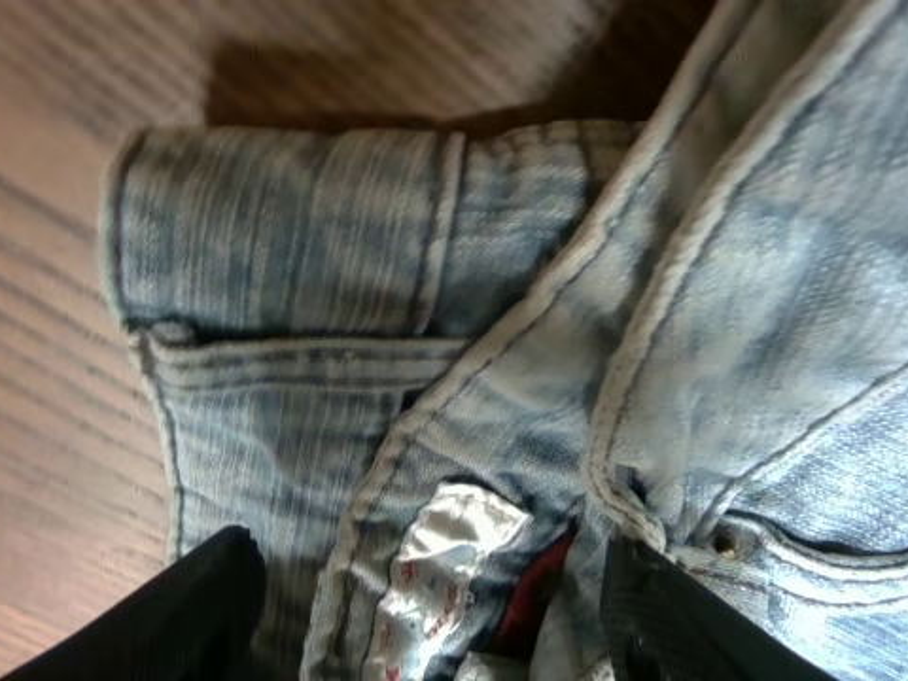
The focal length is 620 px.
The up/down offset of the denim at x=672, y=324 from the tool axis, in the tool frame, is 4 cm up.
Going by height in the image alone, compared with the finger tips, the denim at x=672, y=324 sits higher.
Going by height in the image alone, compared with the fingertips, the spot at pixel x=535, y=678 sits lower.
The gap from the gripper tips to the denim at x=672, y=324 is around 5 cm.
